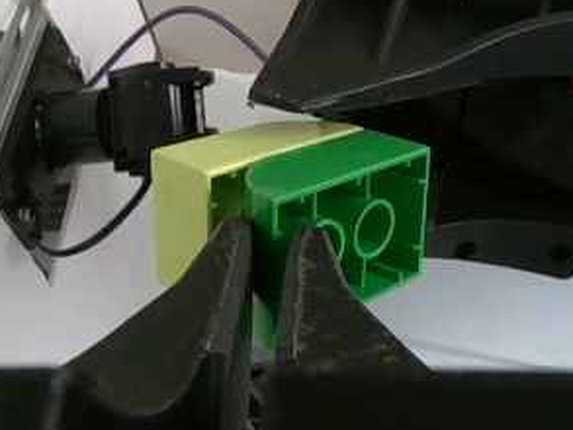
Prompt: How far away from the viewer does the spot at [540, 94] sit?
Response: approx. 0.230 metres

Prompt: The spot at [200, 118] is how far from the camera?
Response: approx. 0.589 metres

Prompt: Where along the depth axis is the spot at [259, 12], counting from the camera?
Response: approx. 0.918 metres

